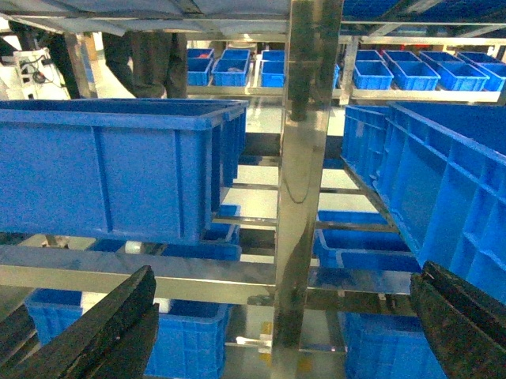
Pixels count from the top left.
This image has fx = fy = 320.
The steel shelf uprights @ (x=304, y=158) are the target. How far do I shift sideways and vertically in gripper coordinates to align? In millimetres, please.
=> Right 33 millimetres, then down 52 millimetres
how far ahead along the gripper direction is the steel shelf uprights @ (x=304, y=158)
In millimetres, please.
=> Approximately 205 millimetres
